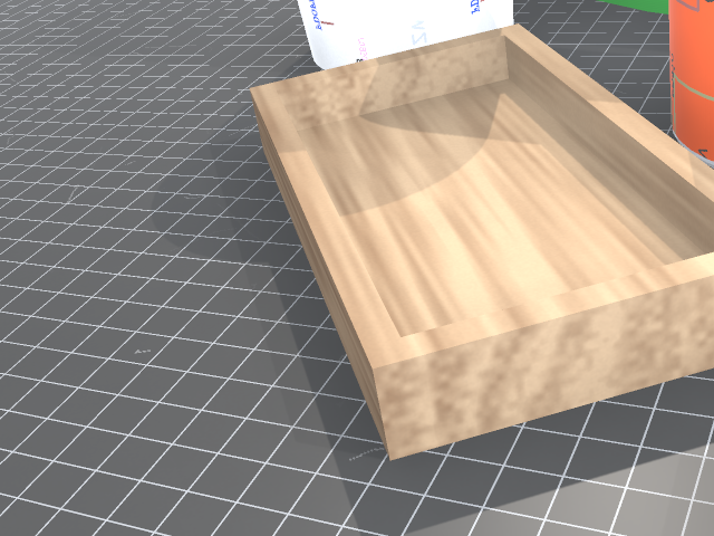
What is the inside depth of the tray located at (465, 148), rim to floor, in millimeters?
13
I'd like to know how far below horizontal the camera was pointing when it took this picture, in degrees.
30
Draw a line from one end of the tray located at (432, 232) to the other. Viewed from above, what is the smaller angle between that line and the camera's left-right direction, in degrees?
77
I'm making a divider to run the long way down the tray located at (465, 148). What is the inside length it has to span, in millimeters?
135
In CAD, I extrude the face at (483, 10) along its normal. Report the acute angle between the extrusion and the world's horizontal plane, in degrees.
4
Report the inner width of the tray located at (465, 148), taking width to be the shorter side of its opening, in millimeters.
68
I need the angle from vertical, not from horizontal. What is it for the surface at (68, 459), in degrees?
90
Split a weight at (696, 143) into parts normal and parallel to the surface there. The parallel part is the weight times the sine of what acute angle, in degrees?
90
